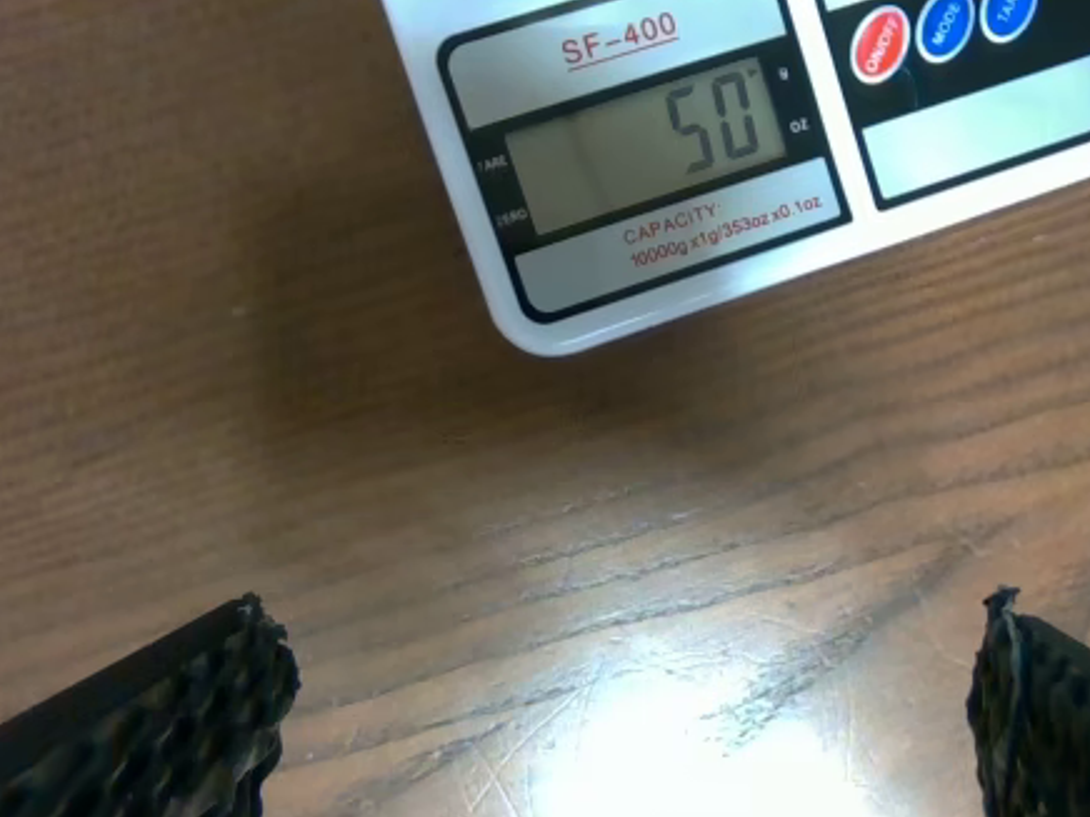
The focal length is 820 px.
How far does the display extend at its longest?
Roughly 0.050 m
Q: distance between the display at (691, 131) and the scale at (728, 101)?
Roughly 0.009 m
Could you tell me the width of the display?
Roughly 0.019 m
